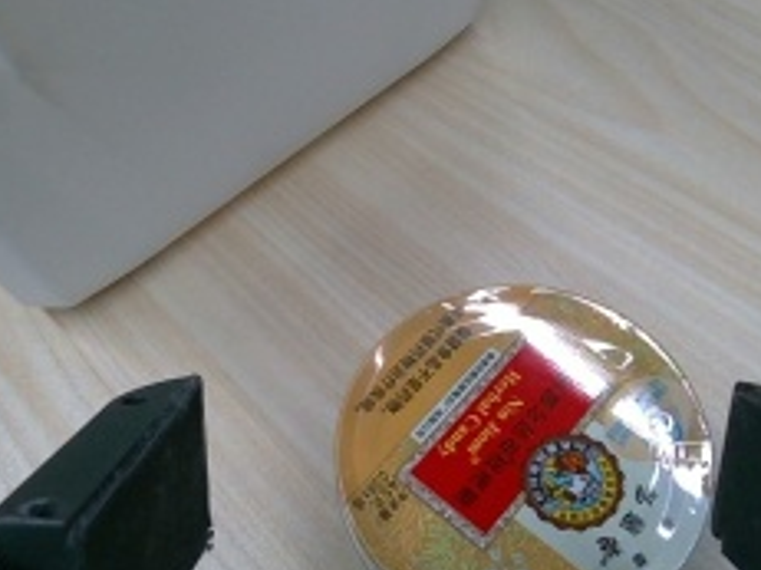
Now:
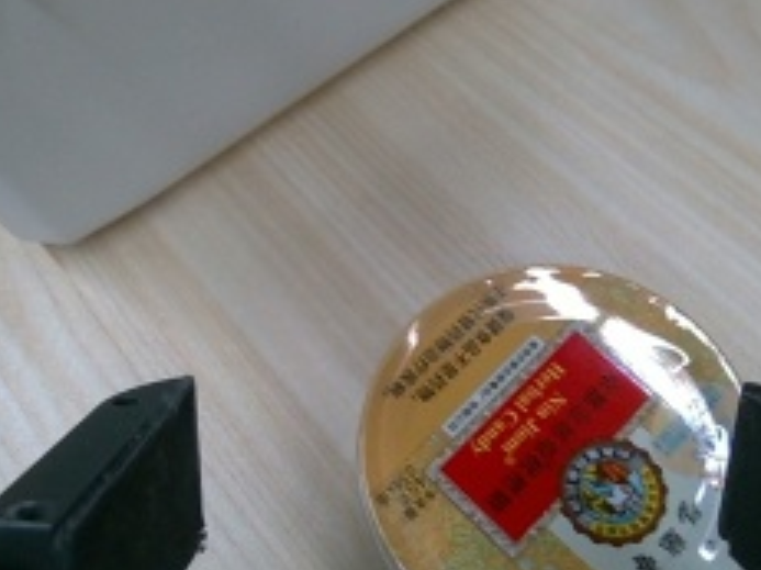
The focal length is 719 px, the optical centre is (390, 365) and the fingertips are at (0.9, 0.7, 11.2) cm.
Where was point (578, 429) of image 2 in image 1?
[536, 428]
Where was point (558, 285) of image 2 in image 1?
[510, 301]
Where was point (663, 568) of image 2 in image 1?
[625, 547]
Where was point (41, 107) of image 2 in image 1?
[41, 178]
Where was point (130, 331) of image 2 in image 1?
[126, 382]
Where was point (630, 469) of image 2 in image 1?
[588, 459]
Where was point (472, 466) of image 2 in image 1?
[440, 467]
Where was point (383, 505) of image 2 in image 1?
[359, 509]
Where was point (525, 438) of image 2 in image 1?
[488, 439]
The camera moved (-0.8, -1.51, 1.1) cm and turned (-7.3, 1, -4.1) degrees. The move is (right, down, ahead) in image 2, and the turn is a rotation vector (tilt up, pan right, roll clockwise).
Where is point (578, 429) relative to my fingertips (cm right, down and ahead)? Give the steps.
Match in image 1: (536, 428)
Lens distortion: small
Corrected for the turn = (536, 428) rotated by (7.3, -1, 4.1) degrees = (521, 346)
Parallax in y = 346 - 429 = -83 px
Pixels from centre = 346 - 365 = -19 px
Depth = (focal length × move down - pixels from centre × move ahead) / parallax = (719 × (-1.51) - (-19) × 1.1) / (-83) = (-1085.69 - (-20.9)) / (-83) = -1064.79 / (-83) = 12.8 cm
Right of the camera = (x - centre x) × depth / focal length = (578 - 390) × 12.8 / 719 = 3.3 cm
Down from the camera = (y - centre y) × depth / focal length = (429 - 365) × 12.8 / 719 = 1.1 cm
Offset = (right, down, depth) - fingertips = (3.3, 1.1, 12.8) - (0.9, 0.7, 11.2) = (2.4, 0.4, 1.6) cm
Between the fingers? maybe
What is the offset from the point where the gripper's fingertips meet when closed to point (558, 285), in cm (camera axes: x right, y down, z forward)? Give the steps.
Match in image 1: (510, 301)
Lens distortion: small
Corrected for the turn = (510, 301) rotated by (7.3, -1, 4.1) degrees = (507, 216)
Parallax in y = 216 - 285 = -69 px
Pixels from centre = 216 - 365 = -149 px
Depth = (focal length × move down - pixels from centre × move ahead) / parallax = (719 × (-1.51) - (-149) × 1.1) / (-69) = (-1085.69 - (-163.9)) / (-69) = -921.79 / (-69) = 13.4 cm
Right of the camera = (x - centre x) × depth / focal length = (558 - 390) × 13.4 / 719 = 3.1 cm
Down from the camera = (y - centre y) × depth / focal length = (285 - 365) × 13.4 / 719 = -1.5 cm
Offset = (right, down, depth) - fingertips = (3.1, -1.5, 13.4) - (0.9, 0.7, 11.2) = (2.2, -2.2, 2.2) cm
Between the fingers? no
